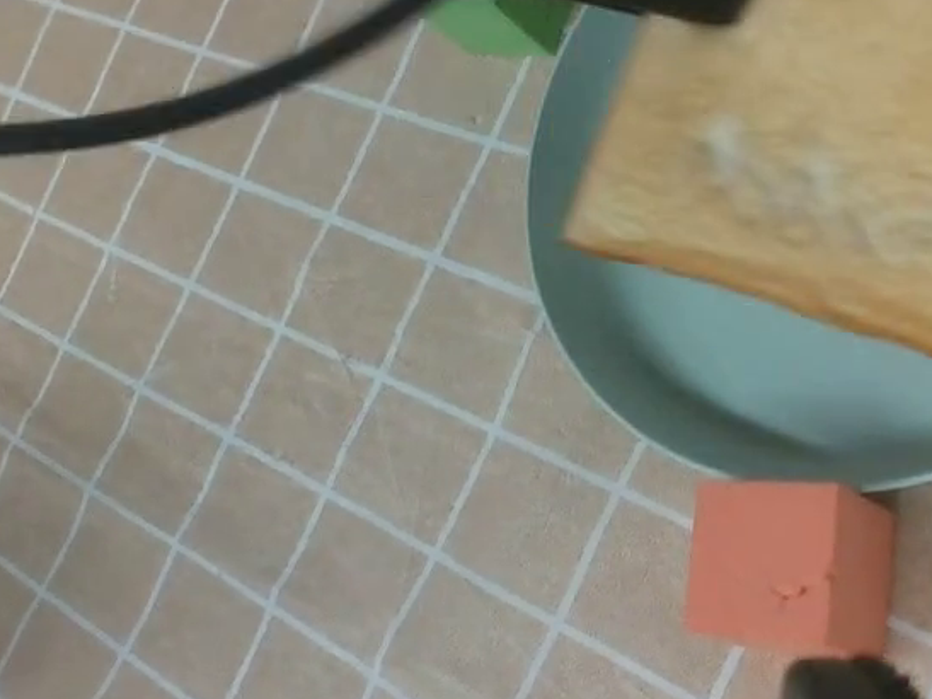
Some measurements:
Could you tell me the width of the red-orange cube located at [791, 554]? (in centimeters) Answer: approx. 4.6cm
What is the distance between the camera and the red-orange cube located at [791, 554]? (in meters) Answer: approx. 0.351m
